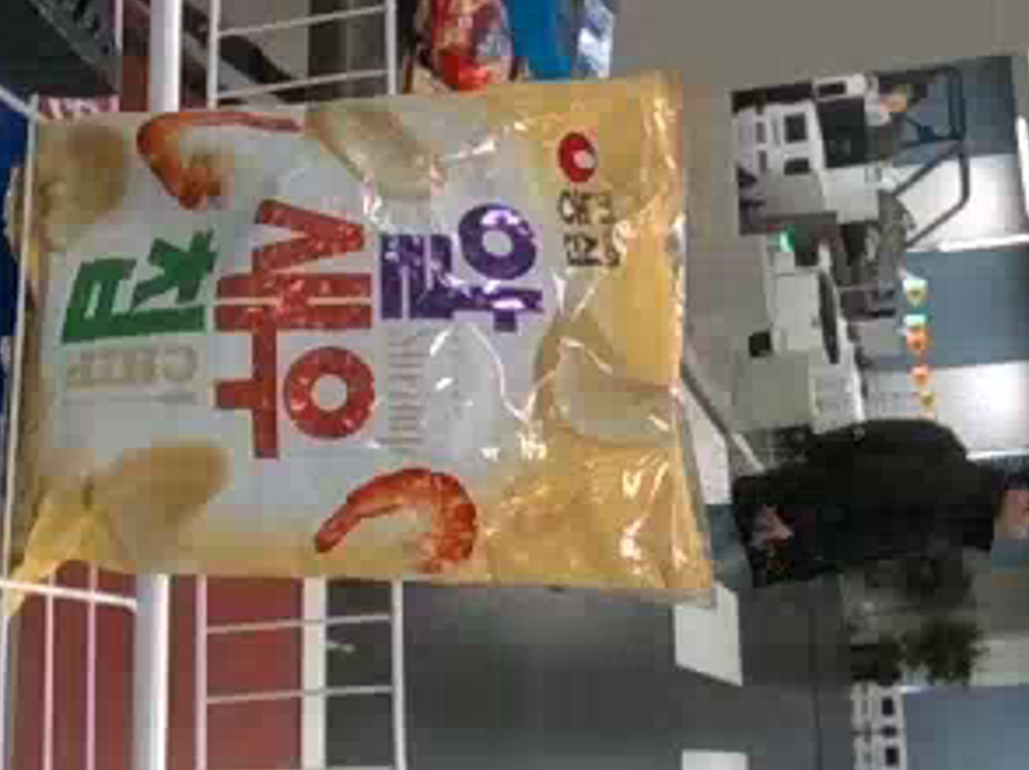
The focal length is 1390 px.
Prompt: Looking at the snack bag at (x=362, y=341), how wide is it? Round it.
Response: Looks like 21 cm.

